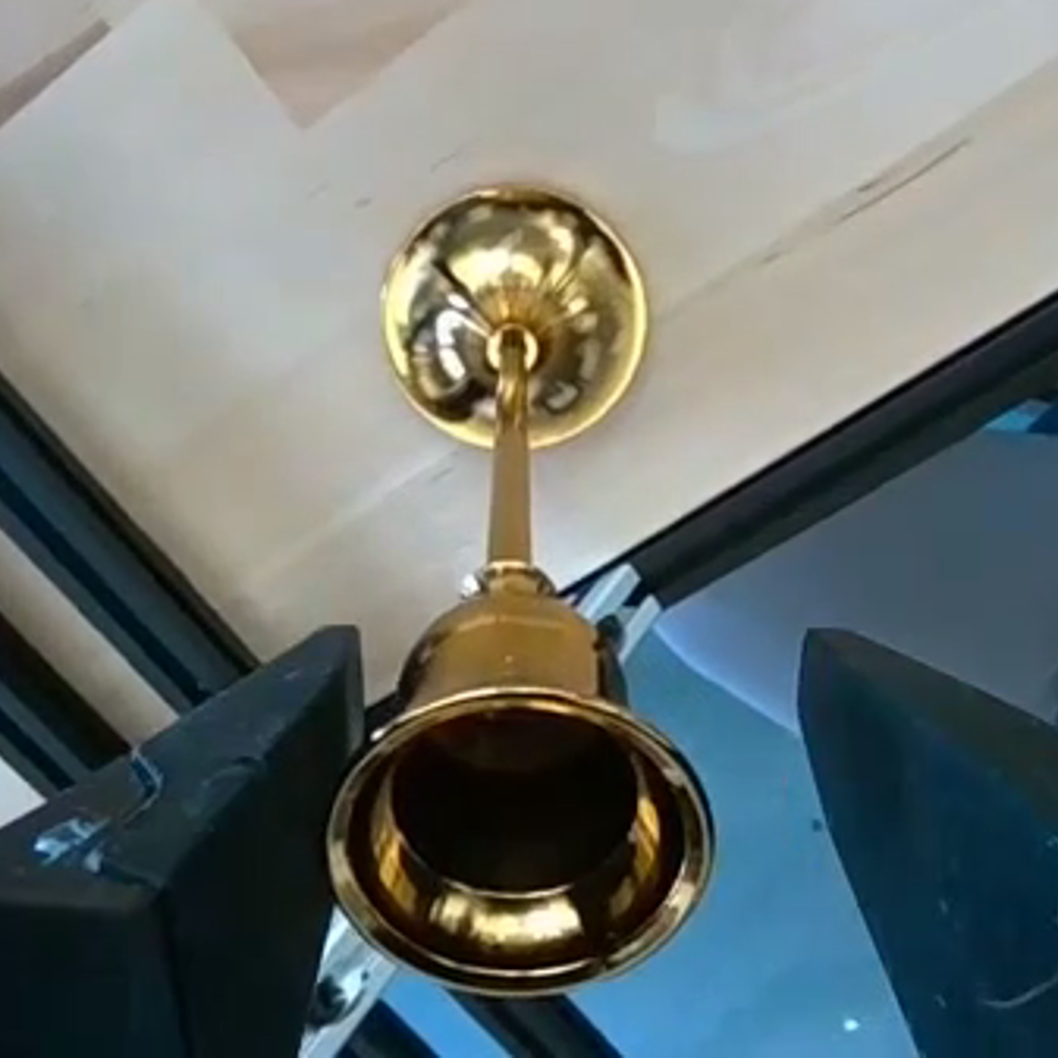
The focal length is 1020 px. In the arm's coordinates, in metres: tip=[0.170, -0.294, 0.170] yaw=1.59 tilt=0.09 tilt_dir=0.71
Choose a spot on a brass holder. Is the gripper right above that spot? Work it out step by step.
Brass holder: pixel (519, 824)
Spot straight below the gripper: (581, 680)
Error right in the image ~ -0.008 m
Error up in the image ~ -0.006 m
Image right, in the arm's axes = (cos(yaw), sin(yaw)) = (cos(1.59), sin(1.59)) = (-0.019, 1.000)
Image up, in the arm's axes = (-sin(yaw), cos(yaw)) = (-1.000, -0.019)
Move = error right * image right + error up * image up = -0.008 * (-0.019, 1.000) + (-0.006) * (-1.000, -0.019) = (0.006, -0.008) m
Goal = tip + move = (0.170, -0.294) + (0.006, -0.008) = (0.176, -0.302) m
Distance to move = sqrt(0.006**2 + (-0.008)**2) = 0.010 m
Lined up (within 0.02 m)? 0.010 < 0.02, so yes
